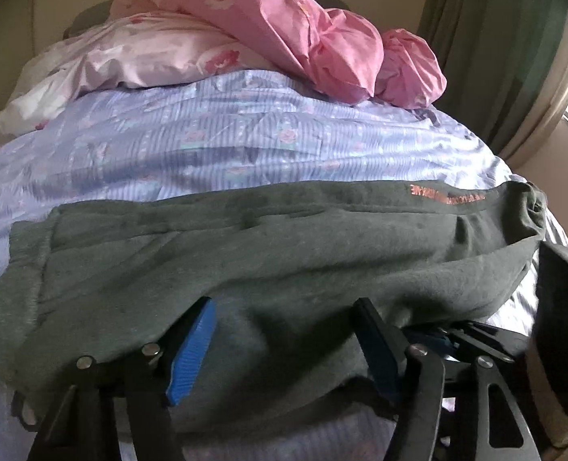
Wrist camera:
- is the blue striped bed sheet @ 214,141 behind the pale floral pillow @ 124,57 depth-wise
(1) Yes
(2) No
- 2
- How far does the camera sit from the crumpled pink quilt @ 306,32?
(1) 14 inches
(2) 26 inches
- 1
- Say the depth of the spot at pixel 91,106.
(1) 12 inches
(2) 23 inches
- 1
